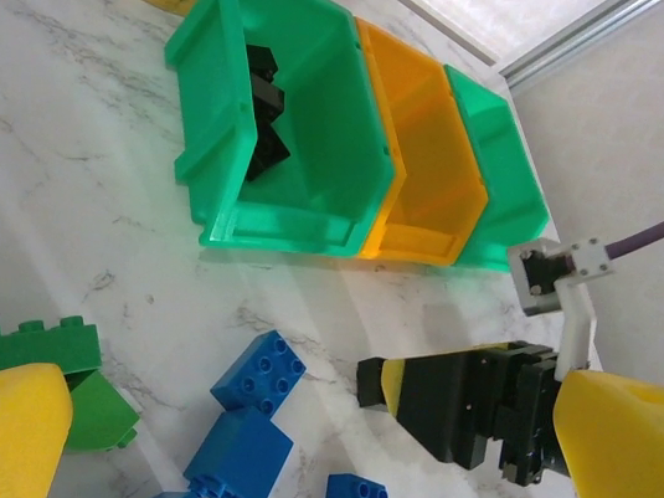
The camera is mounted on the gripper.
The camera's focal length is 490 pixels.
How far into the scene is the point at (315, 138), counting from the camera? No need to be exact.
Approximately 37 centimeters.

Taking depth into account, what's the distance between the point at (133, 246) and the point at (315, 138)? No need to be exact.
Approximately 17 centimeters.

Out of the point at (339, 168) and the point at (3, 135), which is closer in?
The point at (3, 135).

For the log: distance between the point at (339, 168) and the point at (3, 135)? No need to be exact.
Approximately 20 centimeters.

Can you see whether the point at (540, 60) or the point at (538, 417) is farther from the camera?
The point at (540, 60).

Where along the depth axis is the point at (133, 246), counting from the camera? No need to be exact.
Approximately 26 centimeters.

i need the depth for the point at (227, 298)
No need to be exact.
Approximately 29 centimeters.

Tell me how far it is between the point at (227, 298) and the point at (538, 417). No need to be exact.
Approximately 18 centimeters.

